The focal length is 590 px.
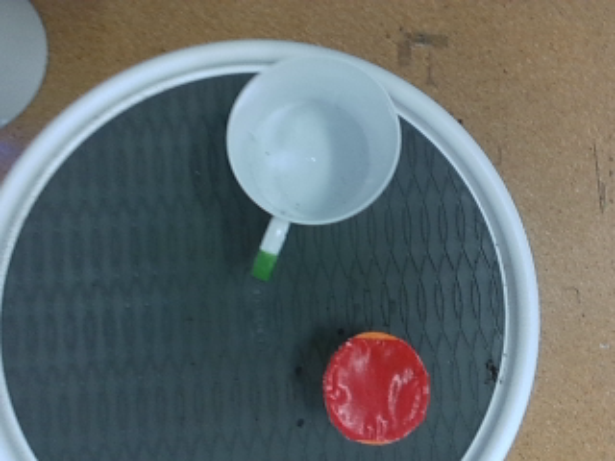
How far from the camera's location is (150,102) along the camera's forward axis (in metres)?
0.323

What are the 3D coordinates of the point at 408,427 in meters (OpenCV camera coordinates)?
(0.042, 0.091, 0.273)

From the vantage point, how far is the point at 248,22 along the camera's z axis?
0.508 meters

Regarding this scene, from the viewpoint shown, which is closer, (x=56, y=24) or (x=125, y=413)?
(x=125, y=413)

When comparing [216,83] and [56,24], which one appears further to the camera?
[56,24]

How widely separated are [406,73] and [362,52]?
0.043 metres

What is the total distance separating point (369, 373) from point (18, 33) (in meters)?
0.389

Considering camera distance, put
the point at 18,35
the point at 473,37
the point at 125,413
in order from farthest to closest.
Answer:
1. the point at 473,37
2. the point at 18,35
3. the point at 125,413

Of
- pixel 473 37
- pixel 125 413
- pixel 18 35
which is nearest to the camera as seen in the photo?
pixel 125 413

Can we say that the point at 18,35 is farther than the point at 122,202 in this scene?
Yes

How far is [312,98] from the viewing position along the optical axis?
30.4 cm

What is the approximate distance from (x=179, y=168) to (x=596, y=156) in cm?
37.1

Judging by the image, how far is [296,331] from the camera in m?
0.320

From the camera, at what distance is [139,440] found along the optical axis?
1.024 feet

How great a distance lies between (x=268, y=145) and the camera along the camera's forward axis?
31.3 cm

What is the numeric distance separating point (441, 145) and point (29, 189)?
22.3 cm

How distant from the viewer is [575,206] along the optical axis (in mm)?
510

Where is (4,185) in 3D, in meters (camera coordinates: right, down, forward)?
(-0.162, -0.023, 0.308)

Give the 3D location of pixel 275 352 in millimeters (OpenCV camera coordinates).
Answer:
(-22, 66, 319)

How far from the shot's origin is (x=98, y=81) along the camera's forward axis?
49.9cm

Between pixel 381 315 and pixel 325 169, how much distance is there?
0.085 metres

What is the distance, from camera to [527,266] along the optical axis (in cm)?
31.7

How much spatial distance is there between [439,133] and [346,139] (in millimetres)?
52
